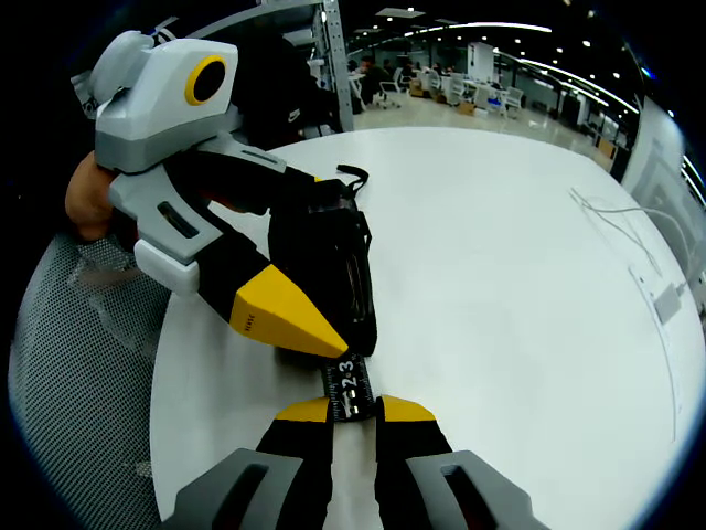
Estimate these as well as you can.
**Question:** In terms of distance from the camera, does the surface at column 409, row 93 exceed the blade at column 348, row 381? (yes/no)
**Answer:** yes

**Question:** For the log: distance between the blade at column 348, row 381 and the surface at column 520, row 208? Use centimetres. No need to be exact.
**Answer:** about 26 centimetres

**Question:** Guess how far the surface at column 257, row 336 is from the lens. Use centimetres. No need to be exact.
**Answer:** about 10 centimetres

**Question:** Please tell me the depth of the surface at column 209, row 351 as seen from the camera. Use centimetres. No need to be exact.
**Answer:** about 15 centimetres

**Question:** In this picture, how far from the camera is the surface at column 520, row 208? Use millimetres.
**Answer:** about 220 millimetres

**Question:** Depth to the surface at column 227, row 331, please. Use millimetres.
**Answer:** about 165 millimetres

